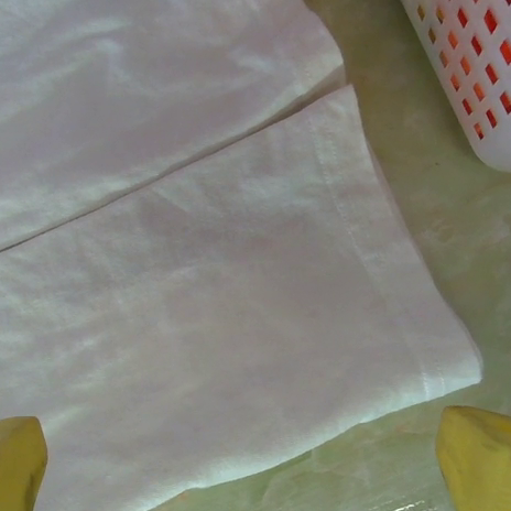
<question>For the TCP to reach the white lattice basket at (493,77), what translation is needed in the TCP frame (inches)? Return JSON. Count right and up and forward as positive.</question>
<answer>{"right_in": 3.2, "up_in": 2.7, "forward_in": 3.0}</answer>
